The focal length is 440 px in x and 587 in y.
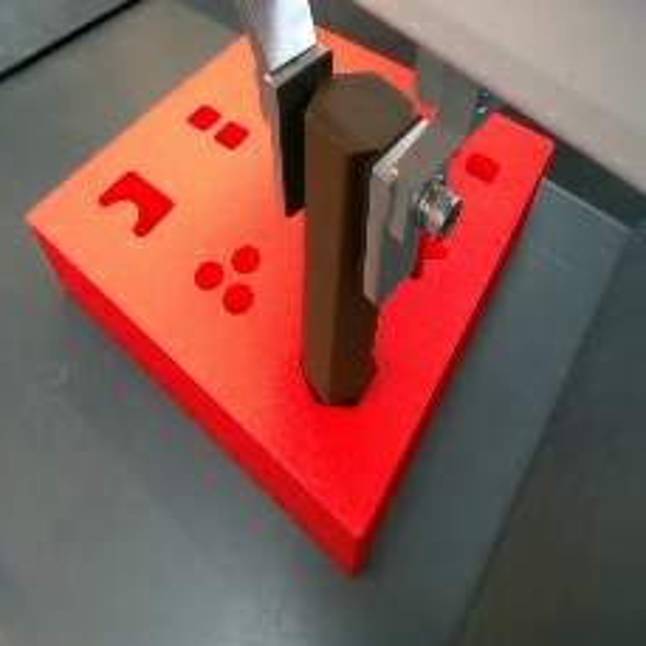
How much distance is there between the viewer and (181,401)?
0.798 feet

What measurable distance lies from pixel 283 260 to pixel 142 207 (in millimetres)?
95

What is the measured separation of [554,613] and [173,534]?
6.85 inches

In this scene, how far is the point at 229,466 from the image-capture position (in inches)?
9.31

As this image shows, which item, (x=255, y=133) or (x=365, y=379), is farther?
(x=255, y=133)

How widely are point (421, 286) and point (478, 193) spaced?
6.7 cm

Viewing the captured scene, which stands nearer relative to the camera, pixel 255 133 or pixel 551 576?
pixel 551 576

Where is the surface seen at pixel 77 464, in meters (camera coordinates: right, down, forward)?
(-0.133, 0.057, 0.237)

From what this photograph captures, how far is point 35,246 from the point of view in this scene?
1.007 feet

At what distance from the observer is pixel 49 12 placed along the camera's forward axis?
41.5 centimetres

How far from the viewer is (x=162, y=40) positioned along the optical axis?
0.428m

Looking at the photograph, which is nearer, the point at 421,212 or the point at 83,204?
the point at 421,212

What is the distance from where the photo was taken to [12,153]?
0.351 metres

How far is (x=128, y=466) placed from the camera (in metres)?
0.236

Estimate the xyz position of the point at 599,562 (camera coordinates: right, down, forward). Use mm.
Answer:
(113, 73, 179)

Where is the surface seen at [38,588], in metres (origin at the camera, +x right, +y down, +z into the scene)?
(-0.136, 0.095, 0.209)

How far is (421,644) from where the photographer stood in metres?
0.199

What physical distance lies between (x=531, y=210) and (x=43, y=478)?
0.341 m

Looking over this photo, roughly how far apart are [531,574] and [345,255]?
0.142 meters

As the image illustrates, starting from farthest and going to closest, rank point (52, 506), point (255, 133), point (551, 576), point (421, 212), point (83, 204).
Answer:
point (255, 133), point (83, 204), point (52, 506), point (551, 576), point (421, 212)

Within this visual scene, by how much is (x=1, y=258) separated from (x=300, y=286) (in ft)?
0.739

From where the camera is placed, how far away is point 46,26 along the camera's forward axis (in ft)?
1.356

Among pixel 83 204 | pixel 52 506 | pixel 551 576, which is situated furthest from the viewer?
pixel 83 204
